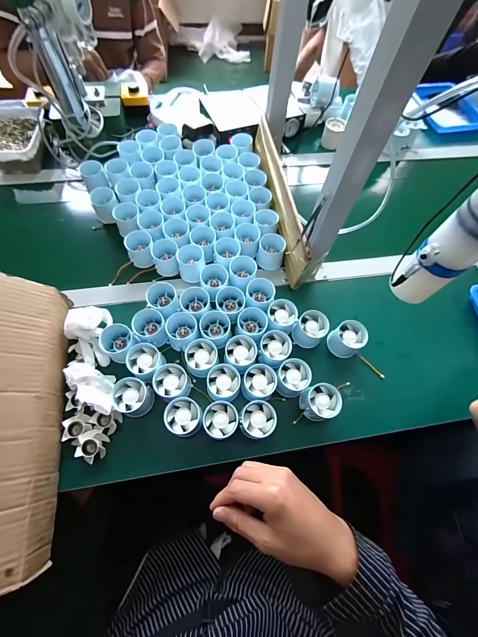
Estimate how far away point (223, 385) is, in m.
0.44
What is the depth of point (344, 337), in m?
0.47
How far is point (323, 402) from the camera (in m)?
0.43
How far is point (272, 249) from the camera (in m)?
0.55
